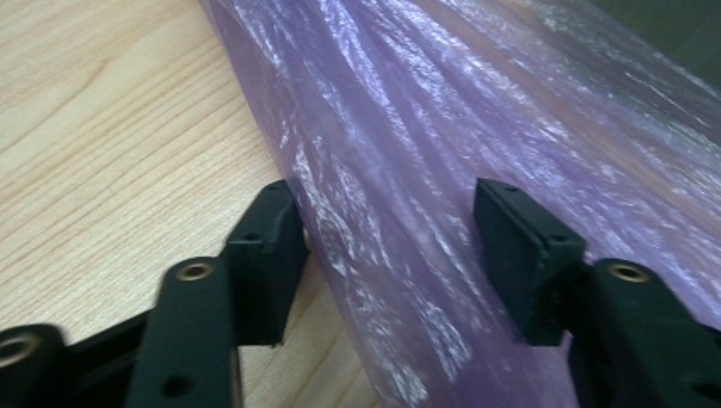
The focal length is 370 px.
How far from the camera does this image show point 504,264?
0.084 meters

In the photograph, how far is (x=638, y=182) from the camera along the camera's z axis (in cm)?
10.4

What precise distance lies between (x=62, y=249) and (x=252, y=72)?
0.080 metres

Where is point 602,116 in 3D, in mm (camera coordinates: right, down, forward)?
(79, -29, 120)

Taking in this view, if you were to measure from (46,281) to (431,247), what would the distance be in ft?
0.353

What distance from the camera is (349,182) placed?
0.102m

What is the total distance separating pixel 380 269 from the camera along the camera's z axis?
9.2cm

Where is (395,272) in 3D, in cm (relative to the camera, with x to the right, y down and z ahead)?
(0.9, 1.7, 9.2)

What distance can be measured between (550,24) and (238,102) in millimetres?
127

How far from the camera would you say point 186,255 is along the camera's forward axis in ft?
0.352

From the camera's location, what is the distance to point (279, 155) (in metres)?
0.108

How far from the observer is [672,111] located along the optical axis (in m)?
0.122

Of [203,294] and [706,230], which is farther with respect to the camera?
[706,230]

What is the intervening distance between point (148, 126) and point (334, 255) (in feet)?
0.276

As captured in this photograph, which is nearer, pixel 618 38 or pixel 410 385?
pixel 410 385

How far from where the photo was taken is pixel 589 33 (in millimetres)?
146

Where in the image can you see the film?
[400,213]

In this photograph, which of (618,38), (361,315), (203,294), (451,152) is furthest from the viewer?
(618,38)
